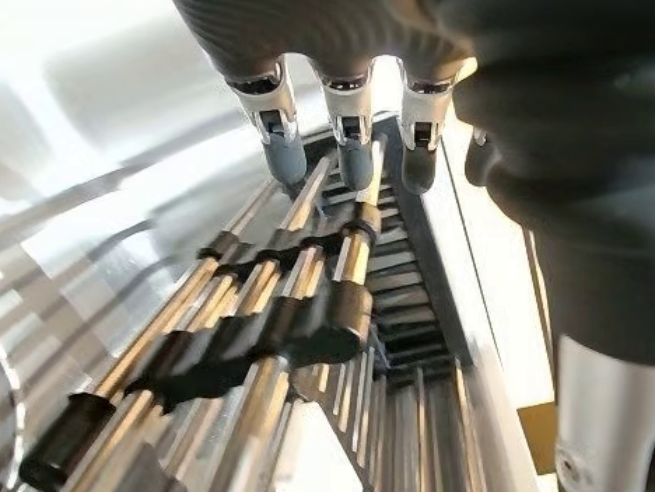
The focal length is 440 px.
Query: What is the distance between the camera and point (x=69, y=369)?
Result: About 29.6 centimetres.
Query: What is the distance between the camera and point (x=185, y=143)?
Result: About 38.1 centimetres.
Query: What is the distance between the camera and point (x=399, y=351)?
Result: About 38.8 centimetres.
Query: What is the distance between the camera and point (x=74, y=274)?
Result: About 32.4 centimetres.
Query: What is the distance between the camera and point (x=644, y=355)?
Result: About 5.6 centimetres.
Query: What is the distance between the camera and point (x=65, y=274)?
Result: About 31.7 centimetres.
